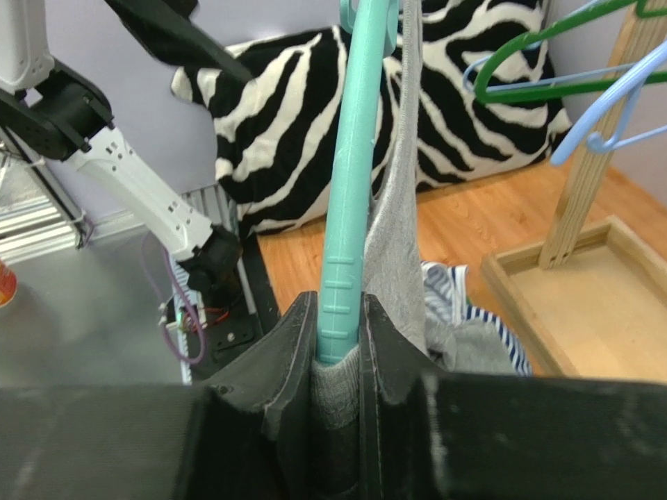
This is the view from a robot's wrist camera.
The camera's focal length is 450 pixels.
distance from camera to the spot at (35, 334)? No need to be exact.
76 centimeters
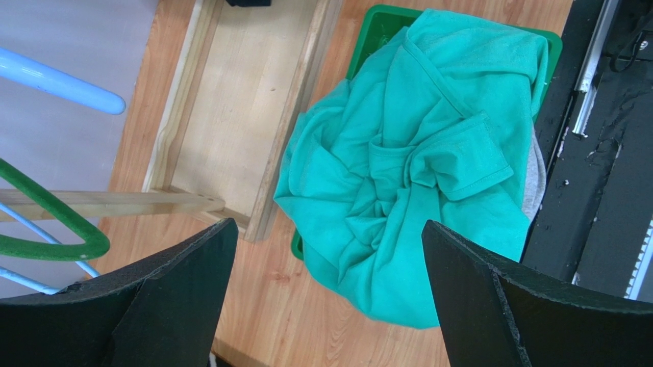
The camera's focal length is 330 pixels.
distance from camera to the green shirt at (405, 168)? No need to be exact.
34 centimeters
